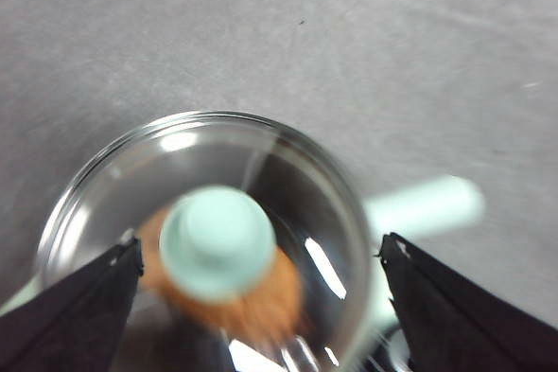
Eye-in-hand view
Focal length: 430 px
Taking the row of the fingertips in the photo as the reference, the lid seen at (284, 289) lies below it.
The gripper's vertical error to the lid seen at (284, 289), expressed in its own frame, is 0.068 metres down.
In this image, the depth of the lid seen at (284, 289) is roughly 0.209 metres.
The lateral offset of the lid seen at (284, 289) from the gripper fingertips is 0.010 metres right.
